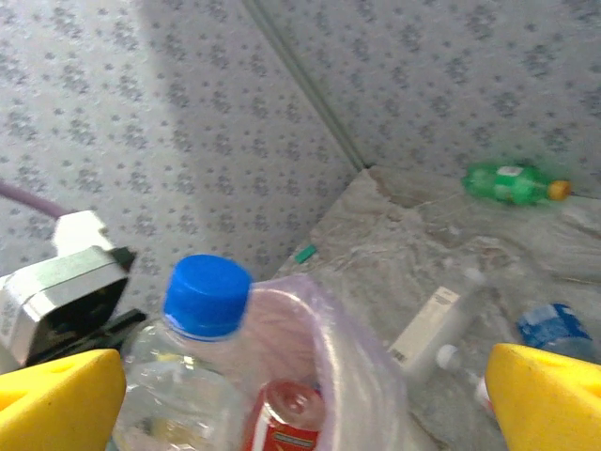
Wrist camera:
> Range to the green bottle at (512, 182)?
[A] 1218 millimeters
[B] 2580 millimeters
[C] 575 millimeters
C
> Tell me how far into the scene the spot at pixel (98, 62) sits, measured from the camera.
[A] 632 millimeters
[B] 1269 millimeters
[C] 2545 millimeters
[D] 5105 millimeters
A
> Which one is farther, camera-wise: the spot at pixel (501, 209) or the spot at pixel (398, 233)?
[A] the spot at pixel (398, 233)
[B] the spot at pixel (501, 209)
A
